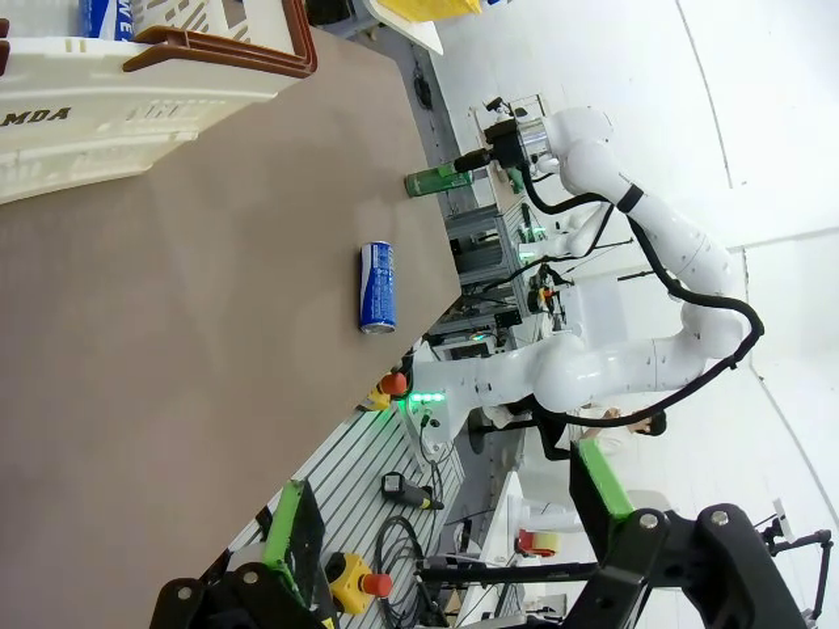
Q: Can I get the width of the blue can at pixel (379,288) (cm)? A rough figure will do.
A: About 5 centimeters.
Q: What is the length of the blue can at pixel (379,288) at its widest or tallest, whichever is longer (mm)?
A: I'd say 137 millimeters.
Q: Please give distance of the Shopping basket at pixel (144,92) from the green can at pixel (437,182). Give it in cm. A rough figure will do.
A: I get 76 centimeters.
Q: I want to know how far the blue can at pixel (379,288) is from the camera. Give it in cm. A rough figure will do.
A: Maybe 69 centimeters.
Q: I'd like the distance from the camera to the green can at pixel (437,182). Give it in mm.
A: 932 millimeters.
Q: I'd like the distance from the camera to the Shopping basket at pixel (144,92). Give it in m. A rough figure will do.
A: About 0.21 meters.
